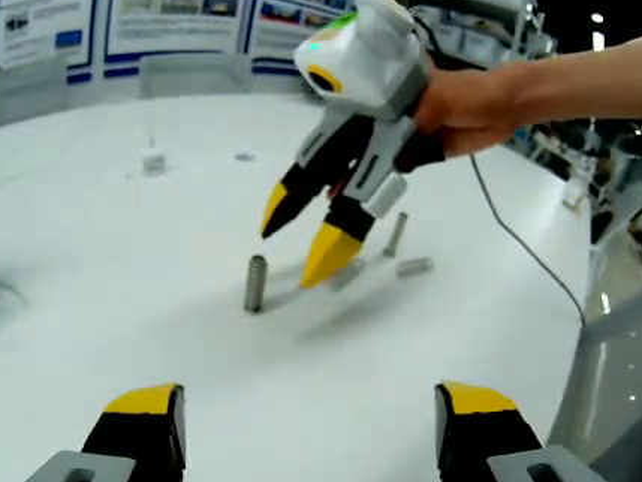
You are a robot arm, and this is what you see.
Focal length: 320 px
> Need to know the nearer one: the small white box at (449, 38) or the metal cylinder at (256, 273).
It's the metal cylinder.
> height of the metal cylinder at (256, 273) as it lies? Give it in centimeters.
It's 5.6 centimetres tall.
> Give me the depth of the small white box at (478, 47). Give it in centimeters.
Maybe 190.1 centimetres.
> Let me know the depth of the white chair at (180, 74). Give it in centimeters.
Maybe 90.7 centimetres.
